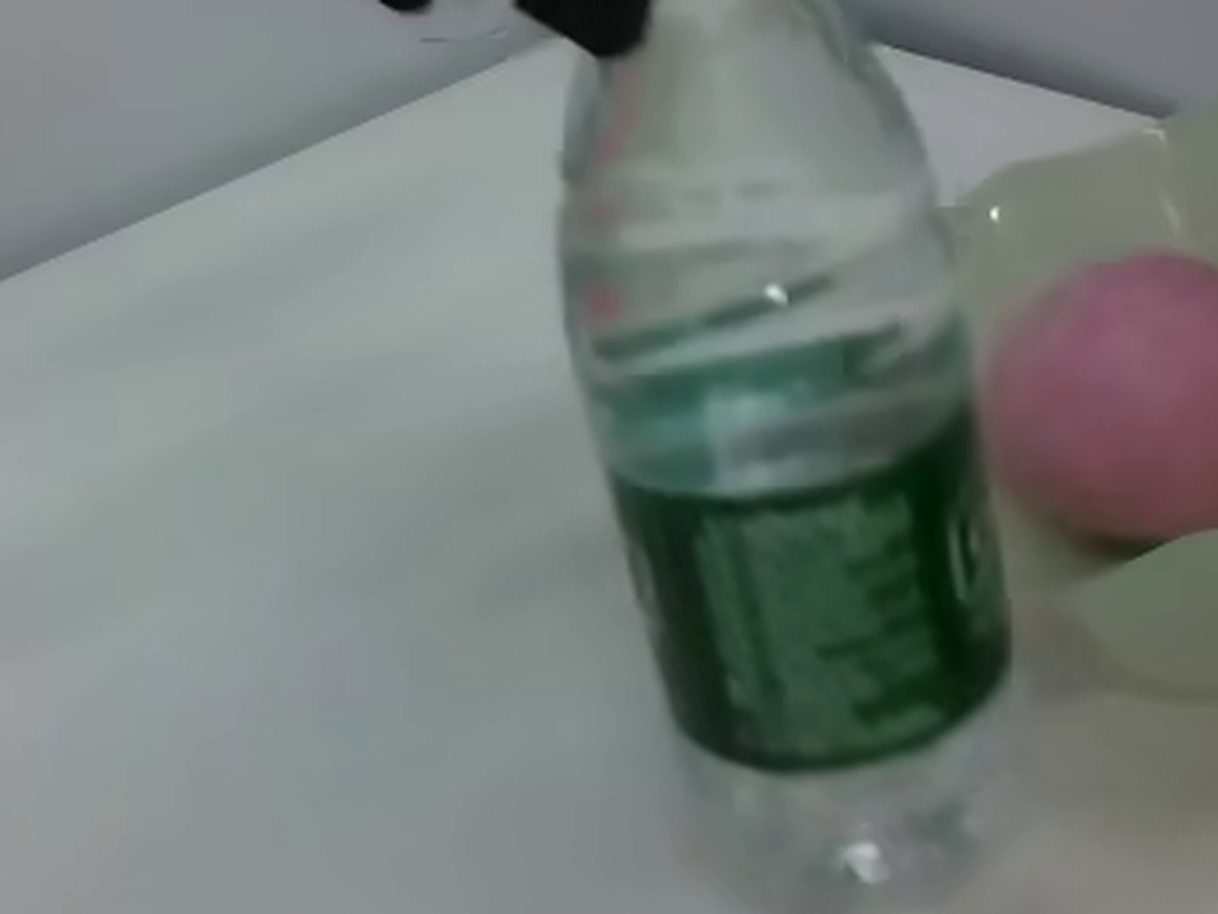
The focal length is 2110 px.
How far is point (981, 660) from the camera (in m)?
0.347
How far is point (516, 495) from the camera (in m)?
0.566
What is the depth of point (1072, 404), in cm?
43.5
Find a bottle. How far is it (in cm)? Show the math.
Position in the image: (757, 281)
Edges: (574, 364), (956, 293)
Apparent size = √((956 - 574)² + (364 - 293)²) = 389 px
Real size ≈ 5.9 cm
Depth = focal length × real size / apparent size = 2110 × 5.9 / 389 = 32.0 cm
